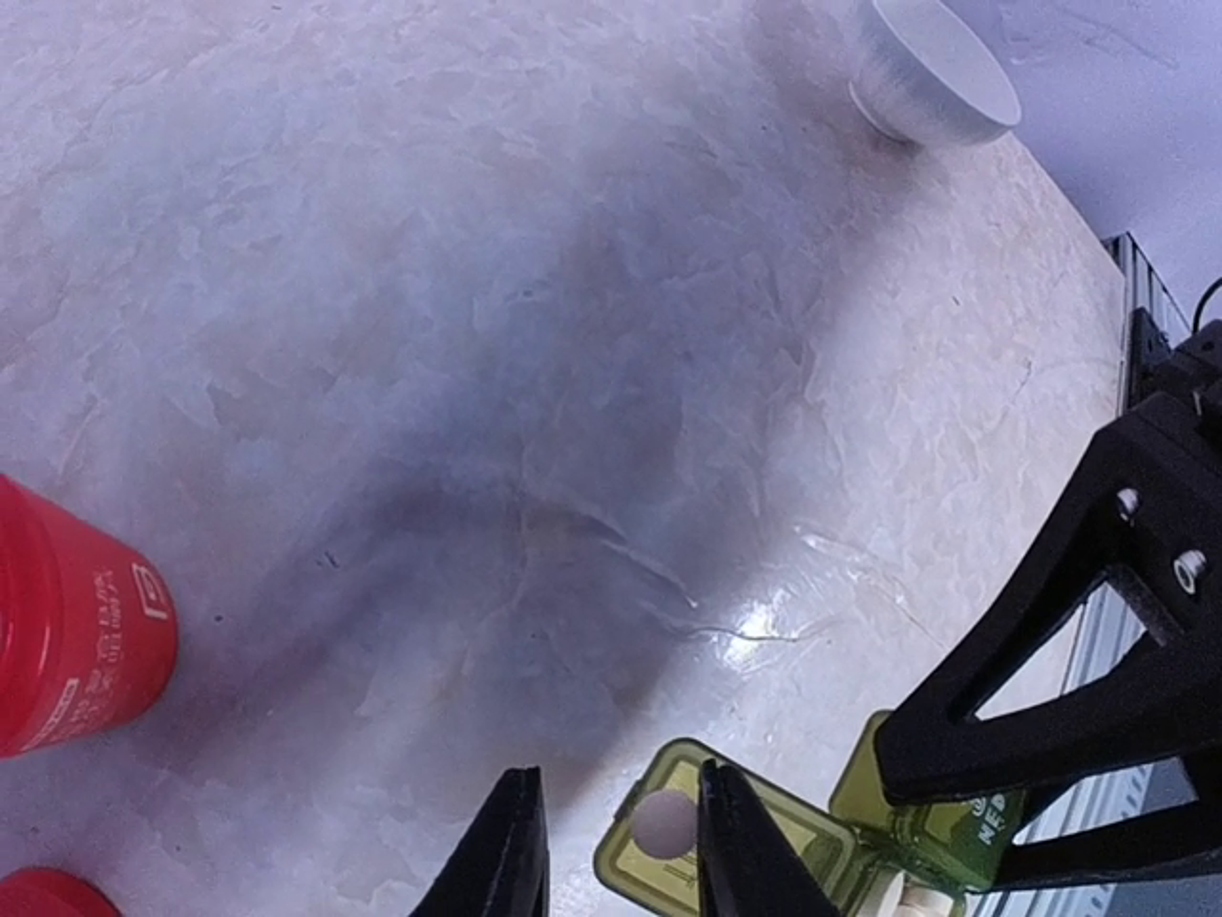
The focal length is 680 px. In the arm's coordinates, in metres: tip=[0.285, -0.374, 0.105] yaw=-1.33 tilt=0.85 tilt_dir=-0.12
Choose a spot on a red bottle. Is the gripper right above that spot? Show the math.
Red bottle: pixel (86, 610)
Going straight down, the gripper lands at: (621, 793)
Error right in the image ≈ -0.091 m
Error up in the image ≈ 0.024 m
Image right, in the arm's axes = (cos(yaw), sin(yaw)) = (cos(-1.33), sin(-1.33)) = (0.238, -0.971)
Image up, in the arm's axes = (-sin(yaw), cos(yaw)) = (0.971, 0.238)
Move = error right × image right + error up × image up = -0.091 × (0.238, -0.971) + 0.024 × (0.971, 0.238) = (0.002, 0.094) m
New position = tip + move = (0.285, -0.374) + (0.002, 0.094) = (0.287, -0.280) m
Distance to move = √(0.002² + 0.094²) = 0.094 m
Lined up (within 0.02 m)? 0.094 ≥ 0.02, so no
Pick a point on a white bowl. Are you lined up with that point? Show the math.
White bowl: pixel (930, 86)
Going straight down, the gripper lands at: (621, 793)
Error right in the image ≈ 0.190 m
Error up in the image ≈ 0.282 m
Image right, in the arm's axes = (cos(yaw), sin(yaw)) = (cos(-1.33), sin(-1.33)) = (0.238, -0.971)
Image up, in the arm's axes = (-sin(yaw), cos(yaw)) = (0.971, 0.238)
Move = error right × image right + error up × image up = 0.190 × (0.238, -0.971) + 0.282 × (0.971, 0.238) = (0.319, -0.117) m
New position = tip + move = (0.285, -0.374) + (0.319, -0.117) = (0.604, -0.491) m
Distance to move = √(0.319² + (-0.117)²) = 0.340 m
Lined up (within 0.02 m)? 0.340 ≥ 0.02, so no
